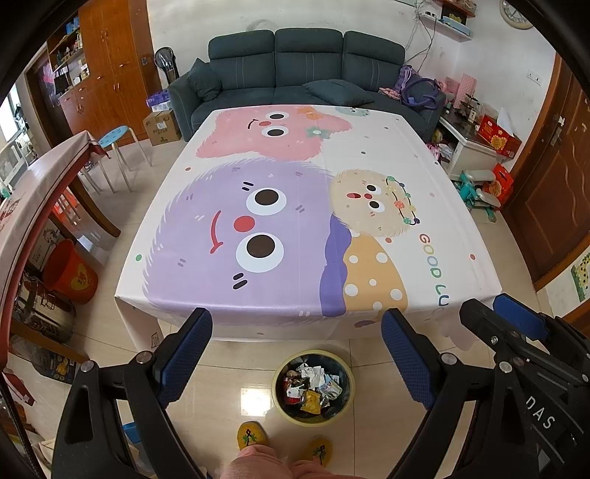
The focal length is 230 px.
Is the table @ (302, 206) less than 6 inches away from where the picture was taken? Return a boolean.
false
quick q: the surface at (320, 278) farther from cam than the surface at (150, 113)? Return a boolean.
false
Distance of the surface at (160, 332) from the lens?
approximately 16.9 inches
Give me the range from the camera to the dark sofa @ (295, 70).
approximately 58.6 inches
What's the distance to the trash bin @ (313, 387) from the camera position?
approximately 25.6 inches
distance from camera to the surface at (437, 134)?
approximately 60.4 inches
